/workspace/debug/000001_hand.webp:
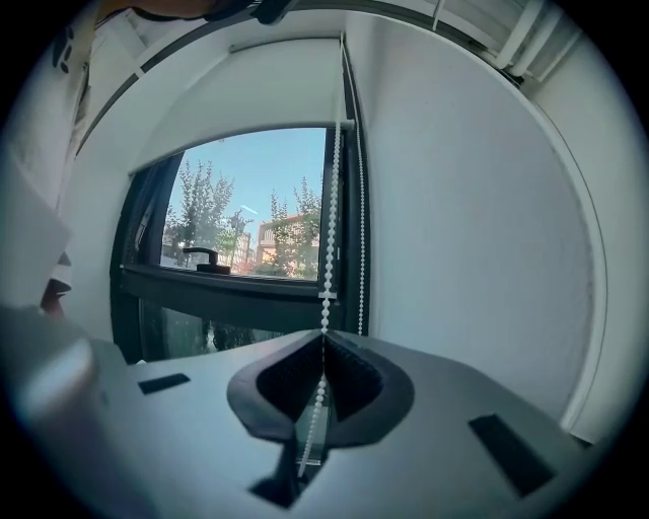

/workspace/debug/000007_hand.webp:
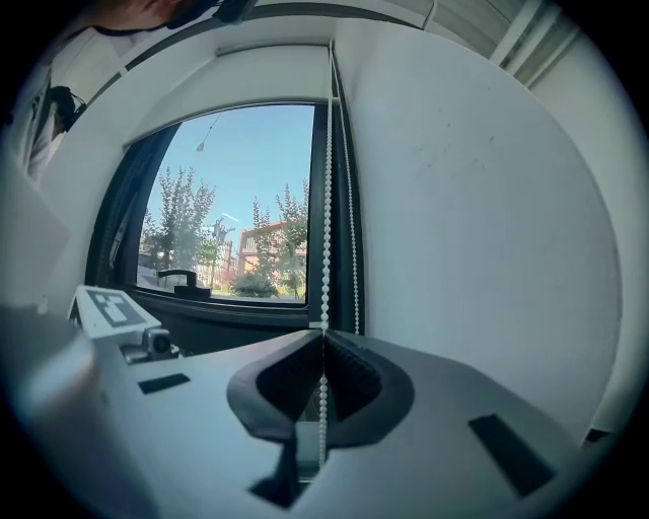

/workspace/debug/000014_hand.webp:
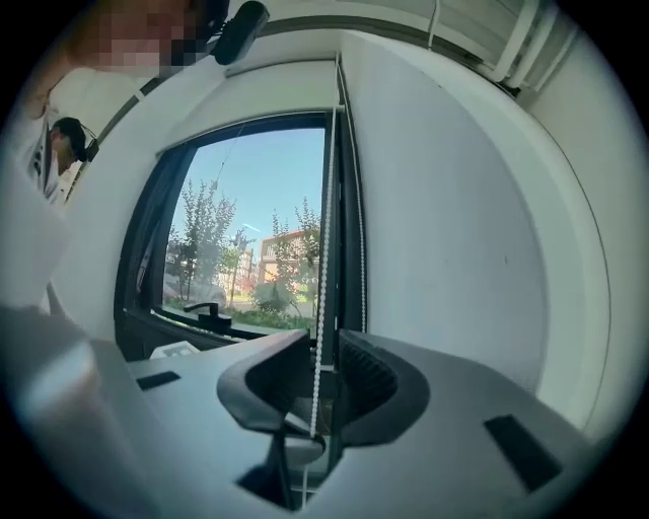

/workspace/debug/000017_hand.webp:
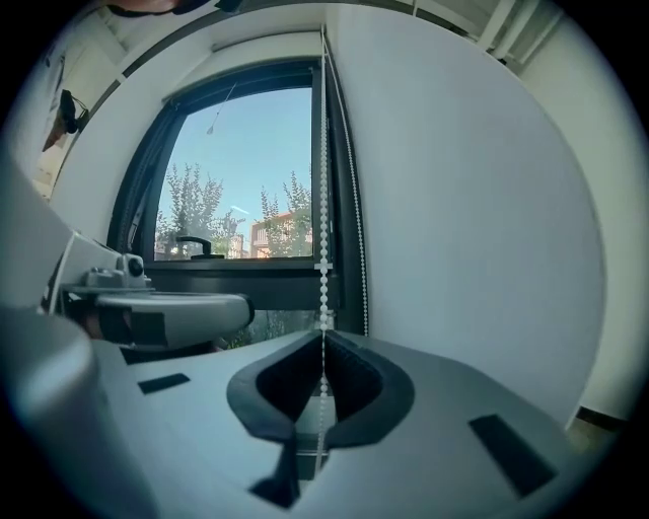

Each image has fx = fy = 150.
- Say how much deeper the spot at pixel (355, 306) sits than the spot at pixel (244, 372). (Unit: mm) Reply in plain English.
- Estimated 195 mm.
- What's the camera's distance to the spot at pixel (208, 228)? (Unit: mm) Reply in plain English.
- I'd estimate 386 mm.
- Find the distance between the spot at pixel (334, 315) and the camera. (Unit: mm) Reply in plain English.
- Looks like 282 mm.
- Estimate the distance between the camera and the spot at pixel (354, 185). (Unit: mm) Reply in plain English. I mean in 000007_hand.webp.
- 250 mm from the camera.
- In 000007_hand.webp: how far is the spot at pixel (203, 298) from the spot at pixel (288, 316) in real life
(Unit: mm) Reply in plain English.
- ~265 mm
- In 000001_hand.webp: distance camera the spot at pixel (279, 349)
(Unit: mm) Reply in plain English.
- 73 mm.
